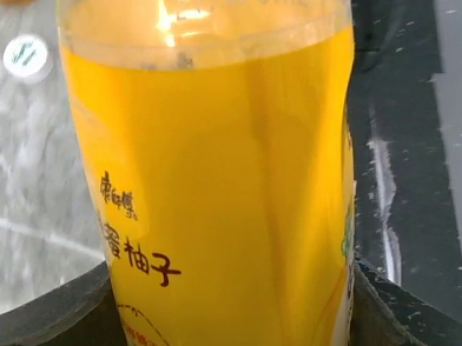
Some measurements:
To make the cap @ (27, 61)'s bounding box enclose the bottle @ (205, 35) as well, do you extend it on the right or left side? right
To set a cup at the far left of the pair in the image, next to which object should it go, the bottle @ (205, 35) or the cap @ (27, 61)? the cap
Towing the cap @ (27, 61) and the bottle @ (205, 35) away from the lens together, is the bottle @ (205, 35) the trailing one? yes
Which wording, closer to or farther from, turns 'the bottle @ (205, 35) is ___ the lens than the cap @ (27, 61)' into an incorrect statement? farther from
